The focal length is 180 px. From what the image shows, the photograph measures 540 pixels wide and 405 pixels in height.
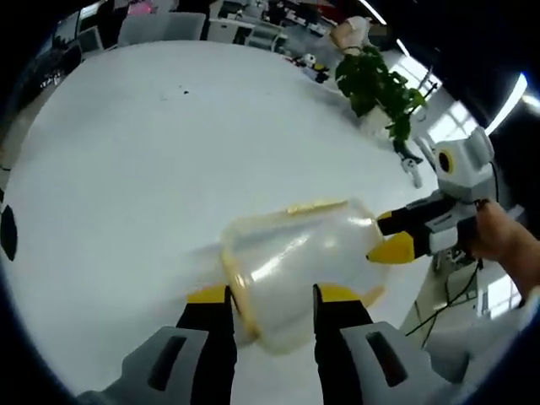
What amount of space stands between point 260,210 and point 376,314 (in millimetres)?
253

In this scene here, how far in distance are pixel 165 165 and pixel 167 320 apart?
0.595ft

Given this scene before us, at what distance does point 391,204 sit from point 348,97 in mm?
419

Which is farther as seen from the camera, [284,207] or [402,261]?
[284,207]

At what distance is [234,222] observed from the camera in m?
0.20

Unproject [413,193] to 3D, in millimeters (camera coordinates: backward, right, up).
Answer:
(-520, 515, 34)

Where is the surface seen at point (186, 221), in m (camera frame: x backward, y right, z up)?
(-0.179, -0.097, -0.020)

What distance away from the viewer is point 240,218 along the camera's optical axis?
208 millimetres

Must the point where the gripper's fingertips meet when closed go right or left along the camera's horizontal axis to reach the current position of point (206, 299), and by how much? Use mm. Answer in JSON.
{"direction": "left", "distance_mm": 34}

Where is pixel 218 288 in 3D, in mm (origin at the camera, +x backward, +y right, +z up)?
(-95, -33, -52)

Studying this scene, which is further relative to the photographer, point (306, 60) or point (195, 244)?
point (306, 60)

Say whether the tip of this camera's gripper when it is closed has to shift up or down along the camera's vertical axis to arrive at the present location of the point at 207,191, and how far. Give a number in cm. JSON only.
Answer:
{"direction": "up", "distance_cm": 6.5}

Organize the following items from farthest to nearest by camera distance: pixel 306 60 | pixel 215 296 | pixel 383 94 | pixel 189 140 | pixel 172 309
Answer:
pixel 306 60 → pixel 383 94 → pixel 189 140 → pixel 172 309 → pixel 215 296

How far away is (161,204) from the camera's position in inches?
6.86

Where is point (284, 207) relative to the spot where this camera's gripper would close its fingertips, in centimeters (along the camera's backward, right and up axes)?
(-12.0, 1.6, 4.5)

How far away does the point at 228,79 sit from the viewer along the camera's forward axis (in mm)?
367

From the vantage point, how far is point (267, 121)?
33.1 cm

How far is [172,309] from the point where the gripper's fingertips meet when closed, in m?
0.11

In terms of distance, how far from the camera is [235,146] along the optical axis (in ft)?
0.86

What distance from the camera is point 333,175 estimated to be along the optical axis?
12.96 inches

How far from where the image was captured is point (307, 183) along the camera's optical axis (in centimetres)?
28.6

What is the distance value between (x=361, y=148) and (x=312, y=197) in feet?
1.00

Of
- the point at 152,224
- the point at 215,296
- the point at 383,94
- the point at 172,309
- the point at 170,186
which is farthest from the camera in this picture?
the point at 383,94

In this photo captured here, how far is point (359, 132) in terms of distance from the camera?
0.54 metres

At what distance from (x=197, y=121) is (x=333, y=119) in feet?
1.32

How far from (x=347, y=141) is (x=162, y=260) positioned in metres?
0.48

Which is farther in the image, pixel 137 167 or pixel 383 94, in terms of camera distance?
pixel 383 94
